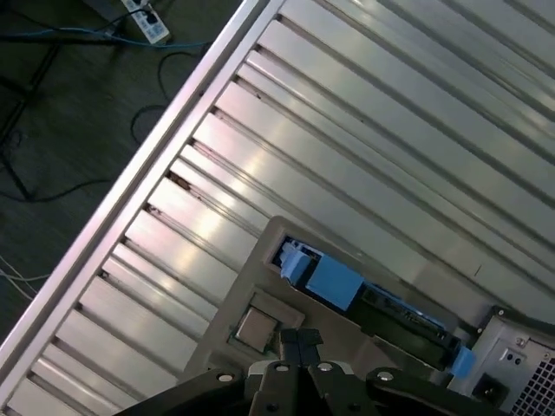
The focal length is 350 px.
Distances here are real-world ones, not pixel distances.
### Distance from the point at (446, 375) to the point at (197, 180)?
0.320 metres.

### Distance between the point at (138, 315) and the point at (263, 36) please
0.311 metres.

### What's the depth to the point at (166, 291)?
0.343 metres.

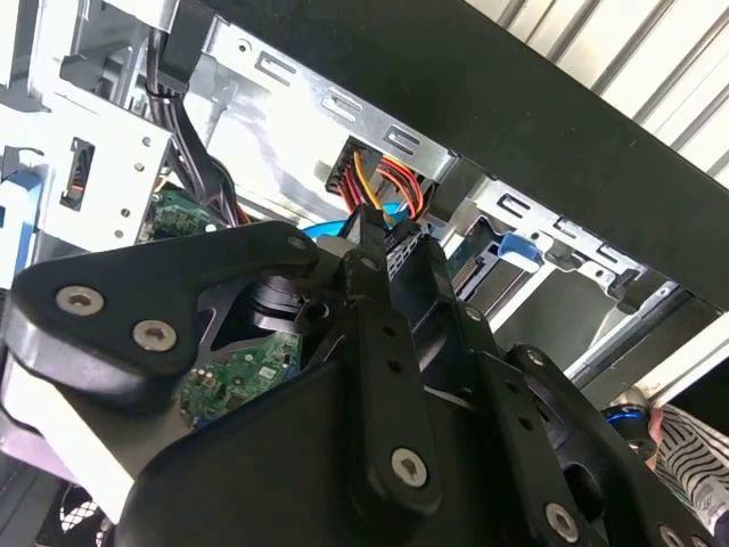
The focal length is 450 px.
### Distance from the point at (701, 528) to the point at (449, 316)?
0.067 metres.

### Distance between the point at (557, 32) and the point at (231, 211) please
0.230 metres.

### What's the depth to the point at (412, 166)?
0.151 metres.

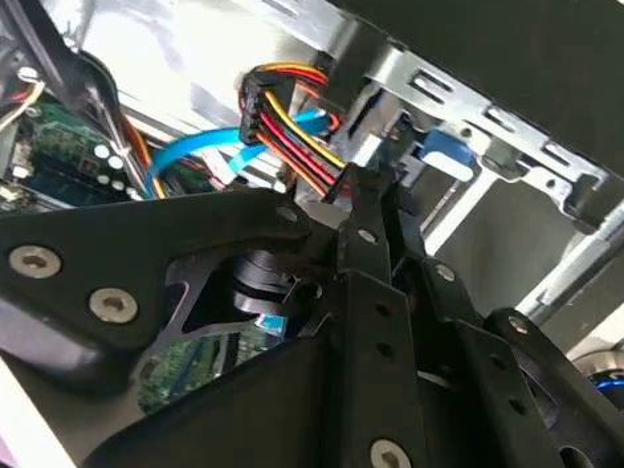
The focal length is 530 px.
### Distance from the point at (463, 73) to the point at (346, 174)?
0.041 metres.

### Distance between the point at (527, 430) and the point at (612, 39) please
0.104 metres.

### What's the depth to the point at (527, 430)?
0.078 metres.

